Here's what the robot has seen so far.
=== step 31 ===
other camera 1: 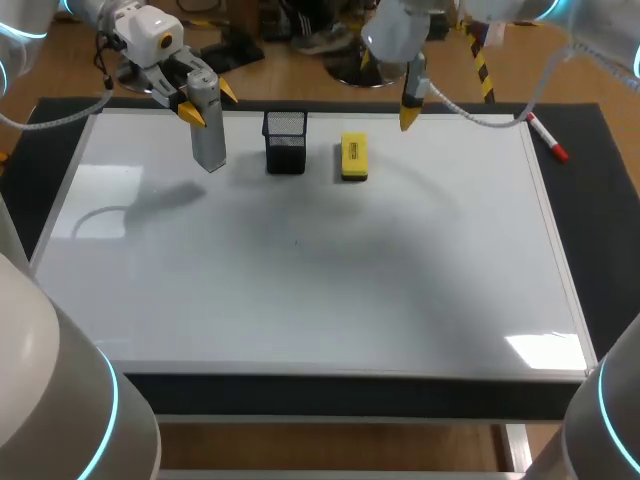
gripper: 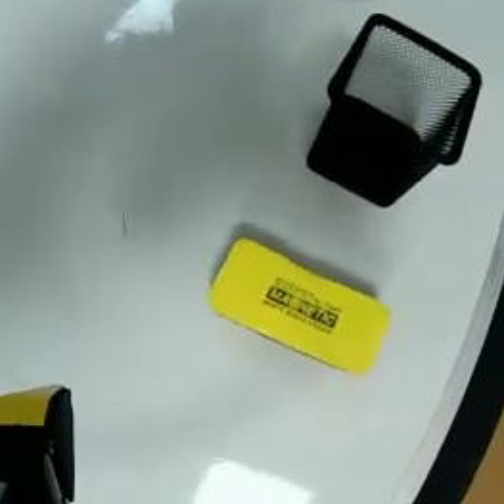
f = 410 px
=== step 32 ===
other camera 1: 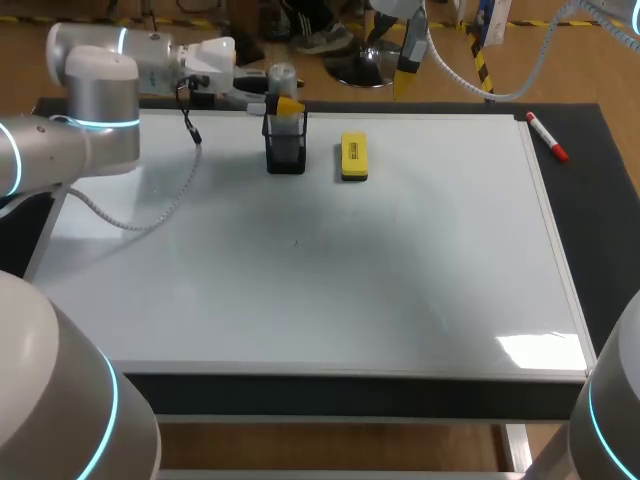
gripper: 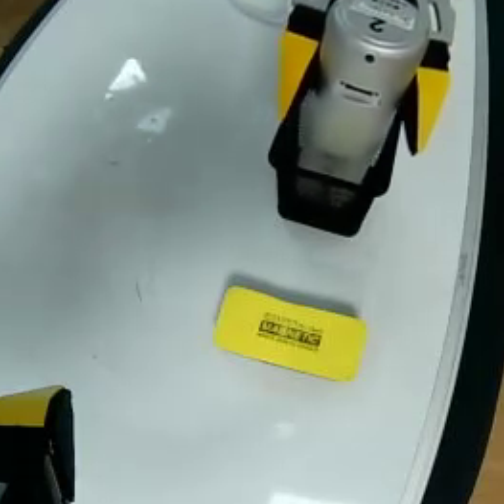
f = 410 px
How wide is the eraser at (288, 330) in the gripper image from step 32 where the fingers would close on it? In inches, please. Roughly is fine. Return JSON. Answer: {"value_in": 2}
